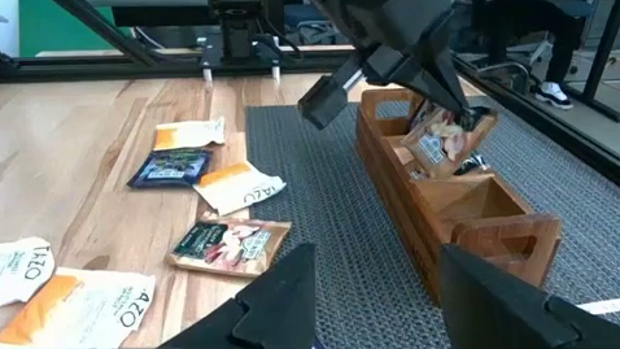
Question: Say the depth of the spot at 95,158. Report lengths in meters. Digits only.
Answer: 0.452

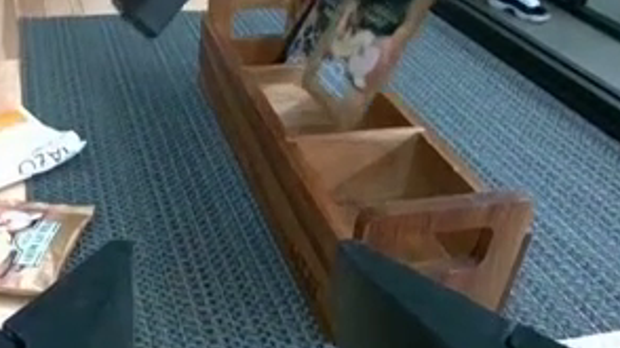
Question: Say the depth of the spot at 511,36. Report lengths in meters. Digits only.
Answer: 0.555

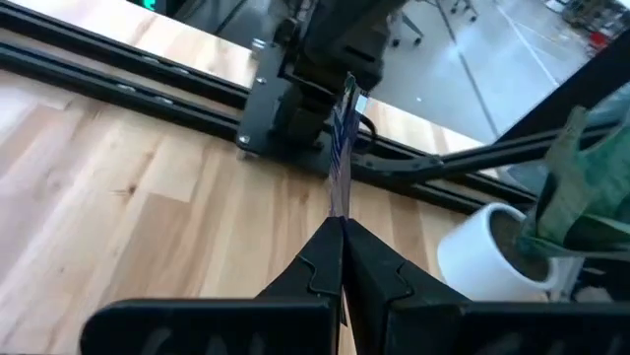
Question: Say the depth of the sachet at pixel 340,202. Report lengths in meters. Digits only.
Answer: 0.106

